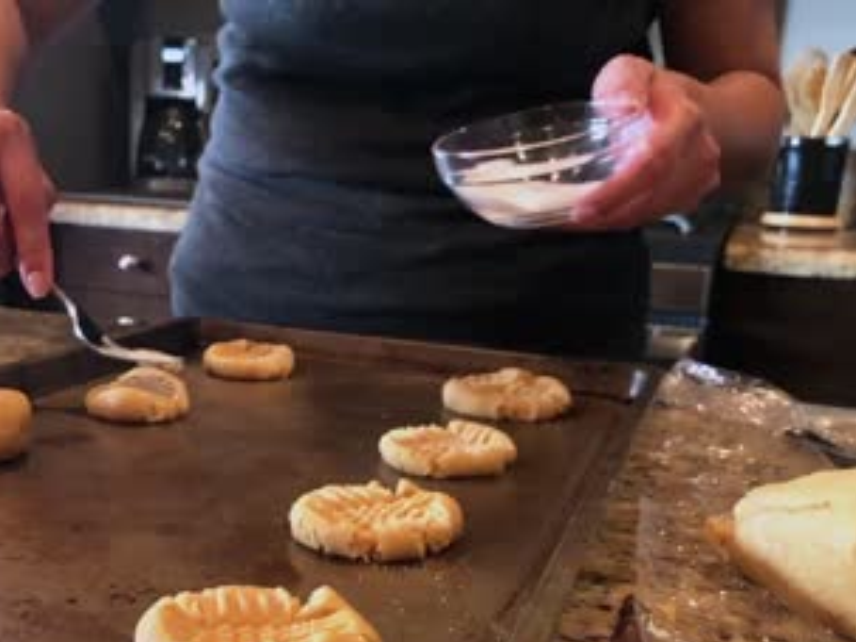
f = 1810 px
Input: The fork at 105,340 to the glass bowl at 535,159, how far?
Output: 261 millimetres
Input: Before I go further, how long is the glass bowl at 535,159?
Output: 105 millimetres
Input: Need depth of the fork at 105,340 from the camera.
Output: 1036 millimetres
